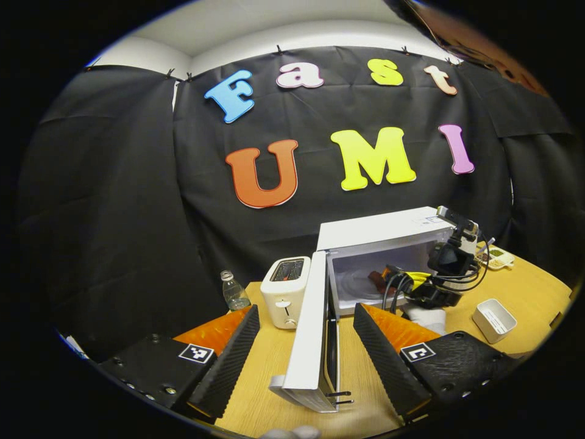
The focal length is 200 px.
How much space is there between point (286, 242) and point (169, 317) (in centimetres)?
62.7

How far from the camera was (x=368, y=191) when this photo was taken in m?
0.727

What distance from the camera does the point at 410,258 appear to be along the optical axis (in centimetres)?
51.5

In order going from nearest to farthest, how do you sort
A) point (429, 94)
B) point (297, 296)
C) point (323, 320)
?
point (323, 320) < point (297, 296) < point (429, 94)

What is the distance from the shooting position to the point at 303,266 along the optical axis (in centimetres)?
50.2

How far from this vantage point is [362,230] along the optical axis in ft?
1.481

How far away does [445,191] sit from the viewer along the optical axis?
2.179 ft

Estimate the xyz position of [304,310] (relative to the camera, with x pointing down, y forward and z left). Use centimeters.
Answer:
(11.8, 20.1, -1.2)

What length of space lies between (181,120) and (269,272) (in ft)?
2.766

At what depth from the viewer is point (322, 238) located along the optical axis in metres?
0.464

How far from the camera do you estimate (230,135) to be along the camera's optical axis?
0.732 m

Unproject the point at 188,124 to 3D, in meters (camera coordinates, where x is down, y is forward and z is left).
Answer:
(-0.489, 0.697, 0.486)

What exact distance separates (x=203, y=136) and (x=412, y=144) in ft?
3.002

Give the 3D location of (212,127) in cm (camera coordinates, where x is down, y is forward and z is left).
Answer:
(-46.2, 72.5, 36.6)

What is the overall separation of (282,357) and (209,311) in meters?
0.548

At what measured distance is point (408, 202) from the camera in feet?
2.323

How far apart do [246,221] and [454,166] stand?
976 mm

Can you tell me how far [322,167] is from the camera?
730mm

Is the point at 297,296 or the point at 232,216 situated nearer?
the point at 297,296

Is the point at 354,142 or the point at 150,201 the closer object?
the point at 150,201

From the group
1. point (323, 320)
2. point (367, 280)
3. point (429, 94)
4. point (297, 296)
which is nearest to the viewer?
point (323, 320)

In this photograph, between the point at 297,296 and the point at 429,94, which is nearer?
the point at 297,296

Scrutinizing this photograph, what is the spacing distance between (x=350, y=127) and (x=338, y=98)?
0.170 metres
